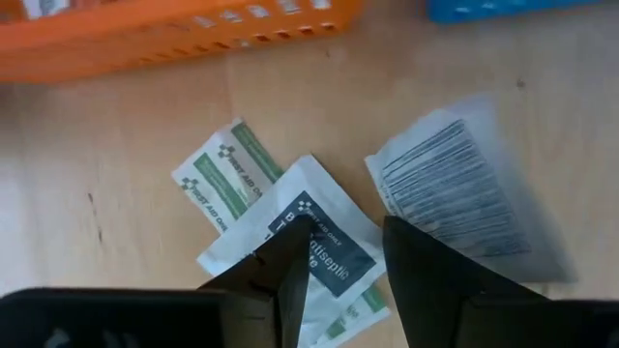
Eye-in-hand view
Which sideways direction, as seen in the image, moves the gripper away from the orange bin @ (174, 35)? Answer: right
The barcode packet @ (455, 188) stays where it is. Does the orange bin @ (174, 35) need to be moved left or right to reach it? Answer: right
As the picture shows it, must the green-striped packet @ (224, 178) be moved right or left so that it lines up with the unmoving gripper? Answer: right
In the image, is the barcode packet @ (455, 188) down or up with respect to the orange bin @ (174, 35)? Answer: down
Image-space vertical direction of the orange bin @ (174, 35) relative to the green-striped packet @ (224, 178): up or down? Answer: up
